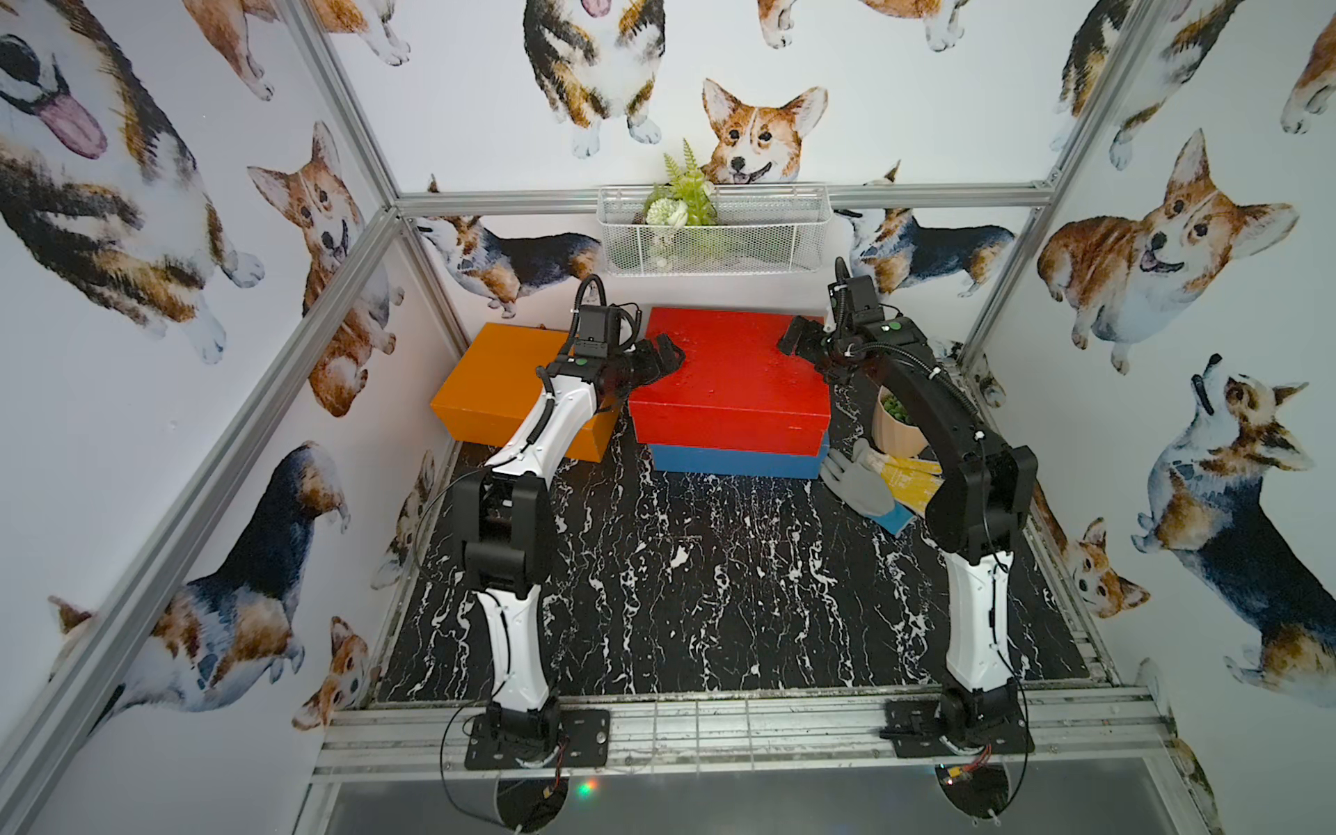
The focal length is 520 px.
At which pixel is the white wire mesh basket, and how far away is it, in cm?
(779, 228), 85.7 cm
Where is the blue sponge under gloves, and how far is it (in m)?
(898, 518), 0.974 m
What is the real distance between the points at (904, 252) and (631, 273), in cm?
56.6
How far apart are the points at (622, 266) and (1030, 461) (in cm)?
68.3
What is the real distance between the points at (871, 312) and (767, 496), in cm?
42.7
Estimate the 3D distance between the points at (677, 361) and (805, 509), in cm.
38.5
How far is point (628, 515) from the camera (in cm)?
99.0
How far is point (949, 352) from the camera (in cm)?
127.2
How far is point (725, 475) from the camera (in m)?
1.043
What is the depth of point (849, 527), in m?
0.971
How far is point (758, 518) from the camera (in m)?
0.981
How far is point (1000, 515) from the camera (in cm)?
59.1
